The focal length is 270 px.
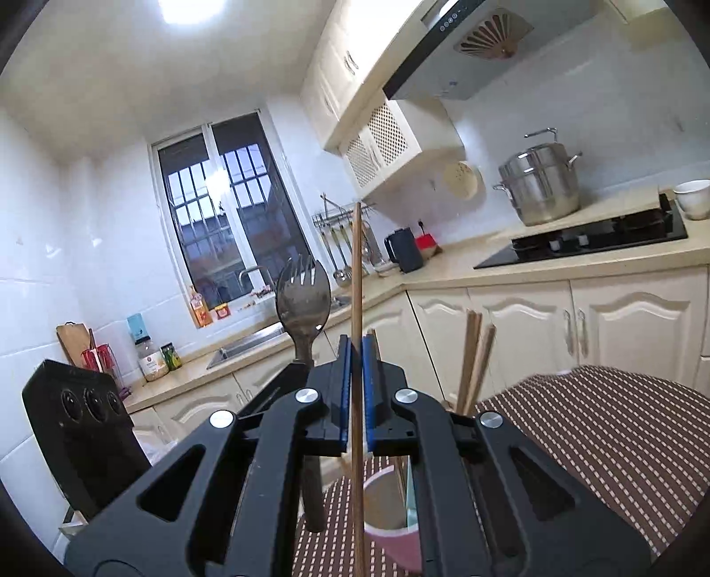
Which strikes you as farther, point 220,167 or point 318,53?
point 220,167

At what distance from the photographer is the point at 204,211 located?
1.580 metres

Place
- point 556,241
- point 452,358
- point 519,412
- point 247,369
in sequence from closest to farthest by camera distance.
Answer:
1. point 519,412
2. point 556,241
3. point 247,369
4. point 452,358

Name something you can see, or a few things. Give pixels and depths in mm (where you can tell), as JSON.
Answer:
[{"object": "steel pot", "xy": [539, 187], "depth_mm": 704}, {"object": "brown dotted cloth", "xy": [599, 426]}, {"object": "black hob", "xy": [590, 240], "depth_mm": 532}, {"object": "spork", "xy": [302, 298]}, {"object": "pink cup", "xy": [391, 528]}, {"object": "white bowl", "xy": [692, 200]}]

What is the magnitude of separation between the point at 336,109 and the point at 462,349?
145.3cm

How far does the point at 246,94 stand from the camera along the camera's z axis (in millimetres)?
1568

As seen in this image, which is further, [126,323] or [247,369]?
[126,323]

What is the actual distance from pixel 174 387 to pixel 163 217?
1.116 m

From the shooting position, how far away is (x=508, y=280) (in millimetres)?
719

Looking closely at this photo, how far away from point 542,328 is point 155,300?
1844 millimetres

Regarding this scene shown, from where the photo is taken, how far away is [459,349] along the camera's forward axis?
1.067 metres

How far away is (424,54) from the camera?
67.8 cm

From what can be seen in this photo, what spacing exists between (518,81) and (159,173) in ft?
7.157

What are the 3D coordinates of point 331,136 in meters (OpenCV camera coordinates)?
(-0.162, -0.900, 1.626)

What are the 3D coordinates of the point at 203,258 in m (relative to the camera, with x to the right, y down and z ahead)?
(-0.980, -0.103, 1.563)

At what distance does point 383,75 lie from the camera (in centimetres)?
108.2

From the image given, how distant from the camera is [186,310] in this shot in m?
1.401

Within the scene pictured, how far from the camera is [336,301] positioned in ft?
4.936
